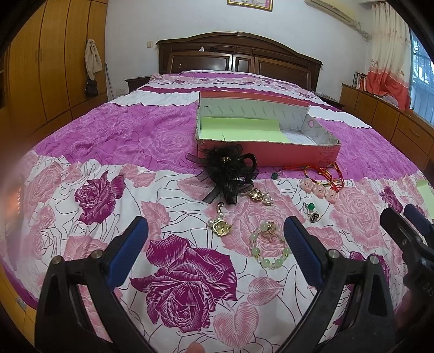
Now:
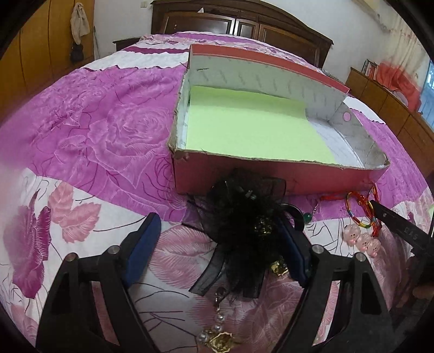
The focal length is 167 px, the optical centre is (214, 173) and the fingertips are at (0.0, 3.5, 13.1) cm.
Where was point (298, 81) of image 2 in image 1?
[269, 106]
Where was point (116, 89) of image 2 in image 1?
[153, 119]
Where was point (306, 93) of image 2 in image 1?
[277, 113]
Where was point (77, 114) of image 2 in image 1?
[129, 132]
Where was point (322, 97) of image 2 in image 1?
[290, 113]
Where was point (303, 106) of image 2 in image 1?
[277, 122]
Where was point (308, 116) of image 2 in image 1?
[282, 129]
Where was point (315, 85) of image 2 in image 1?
[282, 107]
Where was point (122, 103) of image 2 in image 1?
[158, 128]
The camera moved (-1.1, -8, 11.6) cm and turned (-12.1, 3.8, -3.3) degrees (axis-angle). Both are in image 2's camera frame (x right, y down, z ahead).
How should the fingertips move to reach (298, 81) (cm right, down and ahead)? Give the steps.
Match in image 1: (269, 106)
Lens distortion: too large to triangulate
Depth ≈ 20.4 cm
Right of the camera ≈ 12.9 cm
Down from the camera ≈ -14.1 cm
Offset = (right, down, depth) - fingertips = (12.9, -14.1, 20.4) - (0.0, 3.5, 13.1) = (12.9, -17.6, 7.3) cm
Between the fingers? no
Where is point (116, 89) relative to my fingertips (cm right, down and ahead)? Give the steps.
Match in image 1: (153, 119)
Lens distortion: too large to triangulate
Depth ≈ 18.4 cm
Right of the camera ≈ -13.8 cm
Down from the camera ≈ -11.8 cm
Offset = (right, down, depth) - fingertips = (-13.8, -11.8, 18.4) - (0.0, 3.5, 13.1) = (-13.8, -15.3, 5.3) cm
Between the fingers? no
